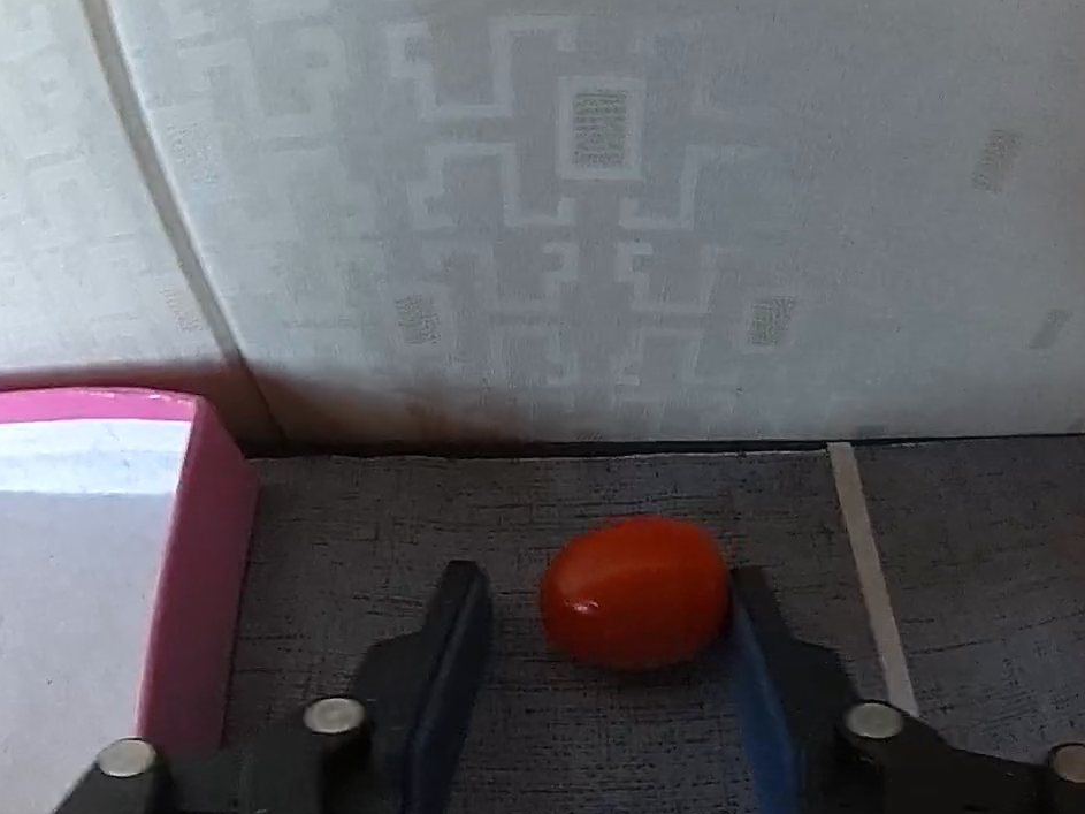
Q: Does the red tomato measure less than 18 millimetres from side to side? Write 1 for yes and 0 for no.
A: 0
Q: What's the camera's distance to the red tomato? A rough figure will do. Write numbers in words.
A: one hundred six millimetres
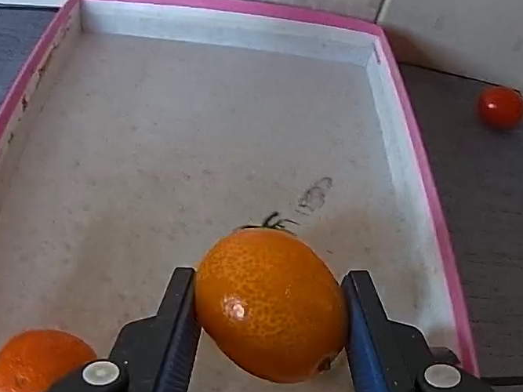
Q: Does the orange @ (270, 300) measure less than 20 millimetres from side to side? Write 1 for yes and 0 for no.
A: 0
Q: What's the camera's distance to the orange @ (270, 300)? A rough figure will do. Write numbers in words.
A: ninety-six millimetres
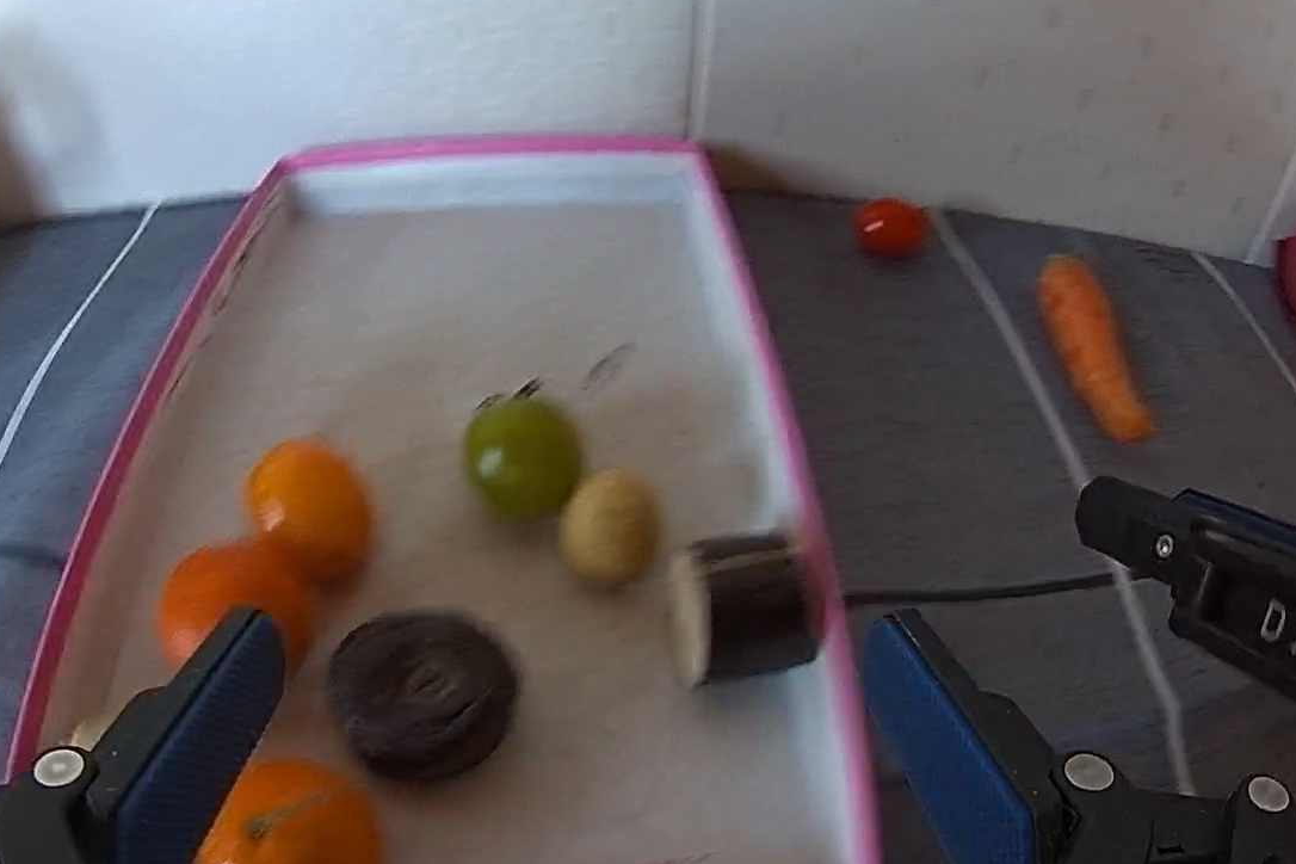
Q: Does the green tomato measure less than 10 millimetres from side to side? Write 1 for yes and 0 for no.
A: 0
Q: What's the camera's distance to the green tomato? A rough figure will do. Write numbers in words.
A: one hundred eighty-seven millimetres
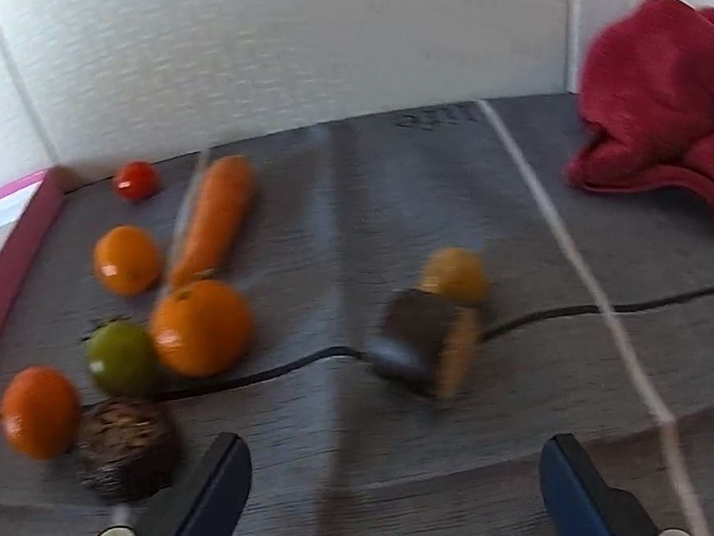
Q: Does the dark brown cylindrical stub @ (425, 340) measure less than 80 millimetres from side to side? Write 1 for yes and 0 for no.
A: 1
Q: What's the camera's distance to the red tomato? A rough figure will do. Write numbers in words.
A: two hundred eighty-four millimetres
